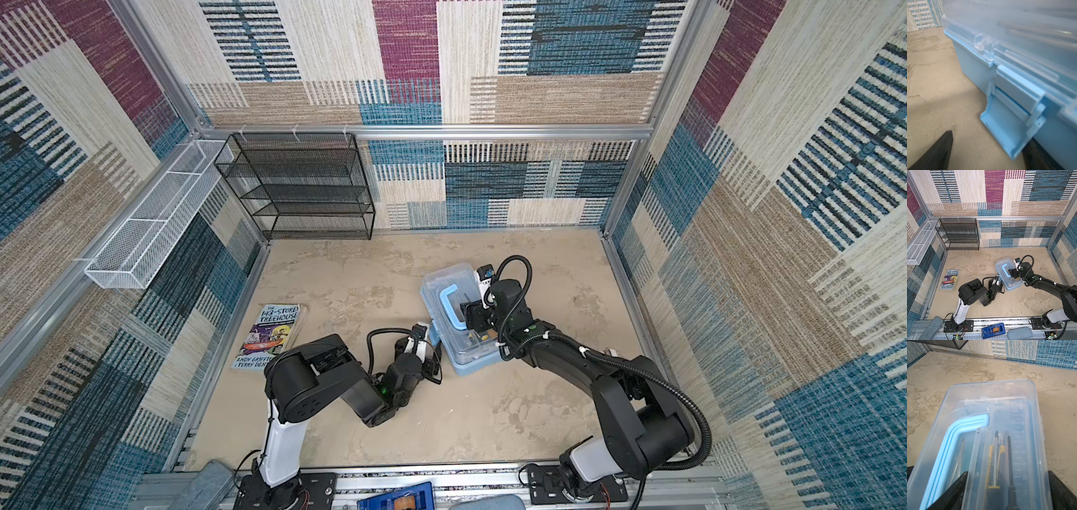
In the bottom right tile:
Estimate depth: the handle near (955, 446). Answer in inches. 5.0
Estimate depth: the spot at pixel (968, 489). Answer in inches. 3.8
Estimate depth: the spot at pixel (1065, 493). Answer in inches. 2.4
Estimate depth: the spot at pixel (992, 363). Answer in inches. 16.0
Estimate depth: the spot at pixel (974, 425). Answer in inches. 5.3
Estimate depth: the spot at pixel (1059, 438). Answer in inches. 7.9
